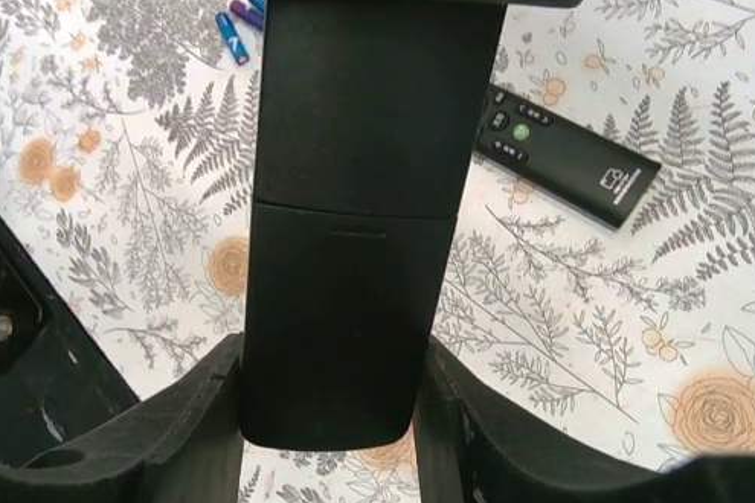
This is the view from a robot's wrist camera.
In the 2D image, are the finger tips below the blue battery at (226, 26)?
Yes

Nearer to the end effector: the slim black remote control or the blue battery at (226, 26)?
The slim black remote control

